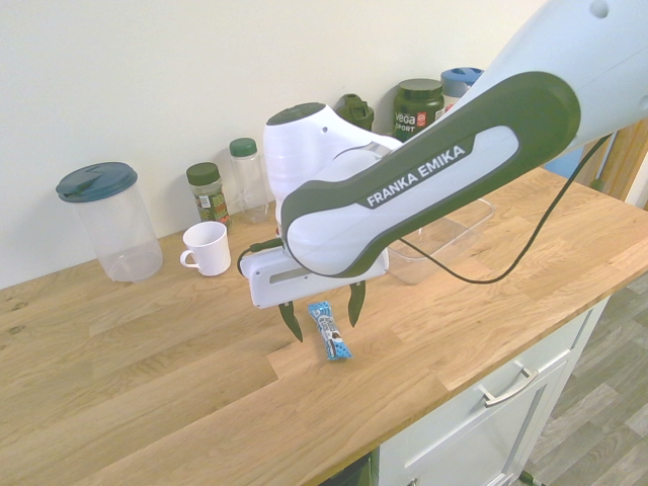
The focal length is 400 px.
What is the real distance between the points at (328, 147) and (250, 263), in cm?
19.1
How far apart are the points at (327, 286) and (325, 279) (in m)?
0.01
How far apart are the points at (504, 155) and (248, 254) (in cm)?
34.3
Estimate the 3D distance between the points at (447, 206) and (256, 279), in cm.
29.9
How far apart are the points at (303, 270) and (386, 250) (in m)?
0.12
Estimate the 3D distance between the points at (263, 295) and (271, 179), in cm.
16.6
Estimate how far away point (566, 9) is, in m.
0.24
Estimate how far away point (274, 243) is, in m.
0.51
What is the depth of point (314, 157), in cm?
42.1
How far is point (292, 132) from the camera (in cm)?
40.7
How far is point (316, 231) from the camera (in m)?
0.34
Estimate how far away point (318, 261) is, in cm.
35.2
